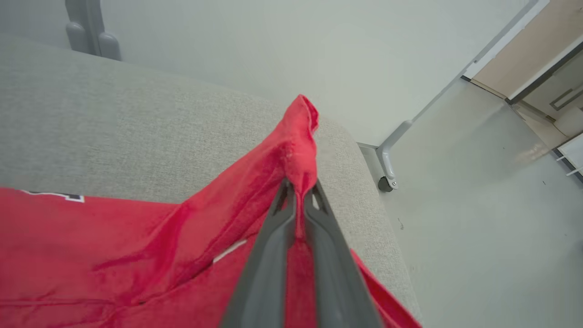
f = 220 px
How far from the camera would you say the point at (383, 155) is in inches? Leave out the unit. -> 36.8
how much further back is the point at (442, 173) compared to the point at (113, 163)
(in inches) Leave out the unit. -> 37.0
Is distance camera to the caster @ (387, 183) smaller than 50 inches? True or false? -> true
Looking at this photo, what's the depth of the point at (93, 14) in inches? Leave out the unit. -> 18.7
Depth difference? the point at (431, 176) vs. the point at (117, 36). (in inches) Leave out the unit. -> 23.7
Could you estimate how far the point at (531, 235) is from the camera in inches? Leave out the unit. -> 45.9
